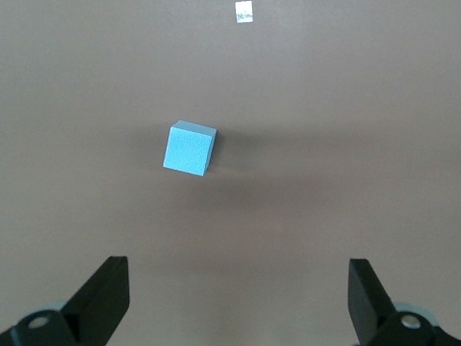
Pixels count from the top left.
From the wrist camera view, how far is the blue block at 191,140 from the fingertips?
The gap is 0.380 metres.
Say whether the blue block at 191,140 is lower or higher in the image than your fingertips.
The blue block at 191,140 is higher in the image.
